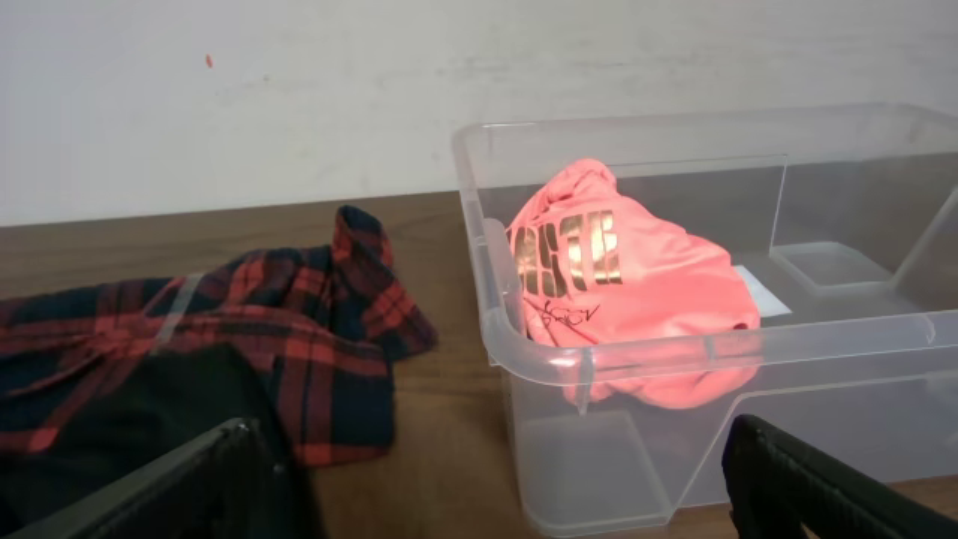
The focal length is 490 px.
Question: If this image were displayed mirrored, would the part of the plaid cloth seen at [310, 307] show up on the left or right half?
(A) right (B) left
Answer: A

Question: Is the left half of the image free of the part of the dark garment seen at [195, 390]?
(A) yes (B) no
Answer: B

